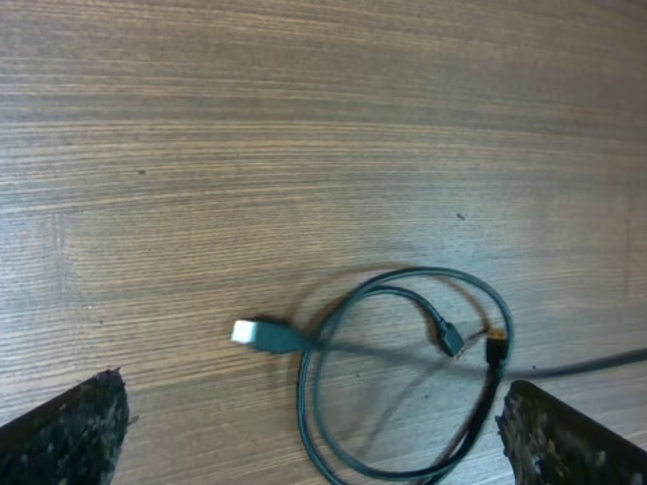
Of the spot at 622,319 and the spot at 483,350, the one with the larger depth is the spot at 622,319.
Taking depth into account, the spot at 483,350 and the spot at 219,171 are 234 mm apart.
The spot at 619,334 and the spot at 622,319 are 13 mm apart.
